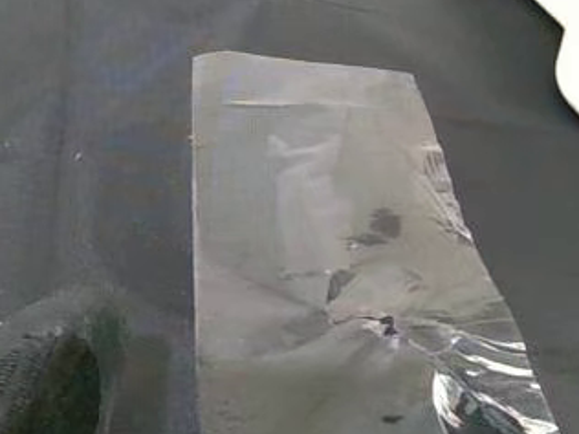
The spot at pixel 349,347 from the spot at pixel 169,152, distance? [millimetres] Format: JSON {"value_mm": 73}
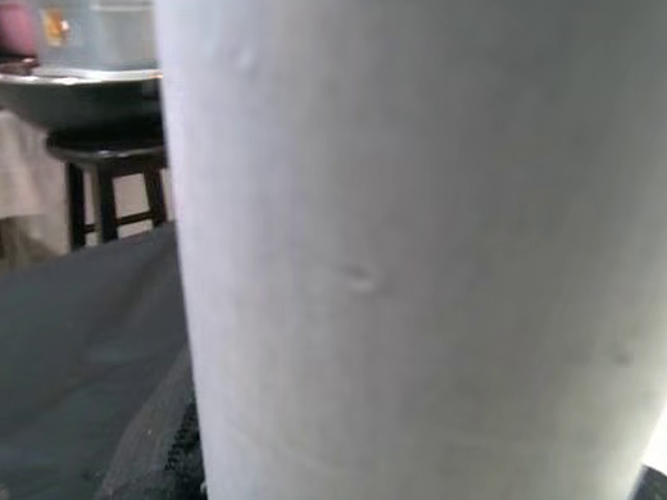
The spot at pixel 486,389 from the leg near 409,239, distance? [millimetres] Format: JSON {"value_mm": 17}
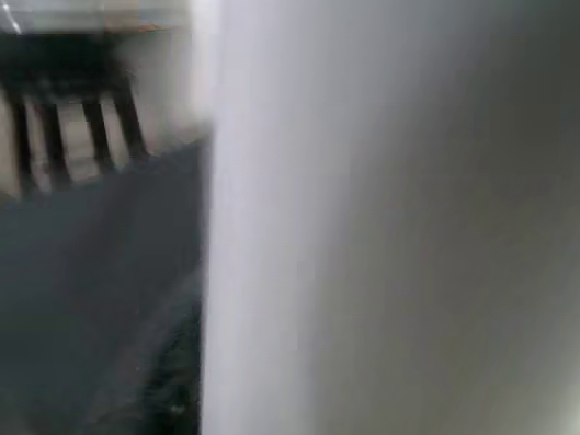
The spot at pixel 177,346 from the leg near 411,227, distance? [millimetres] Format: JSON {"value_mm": 43}
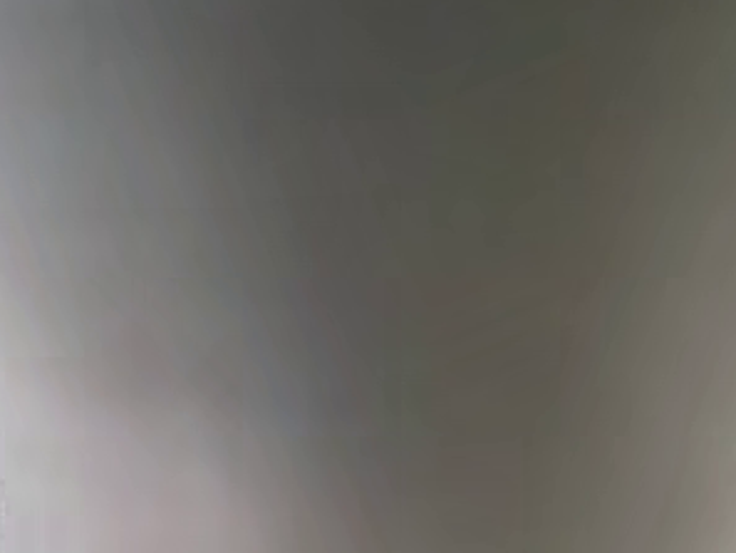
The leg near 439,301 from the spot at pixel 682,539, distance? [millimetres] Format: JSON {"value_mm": 18}
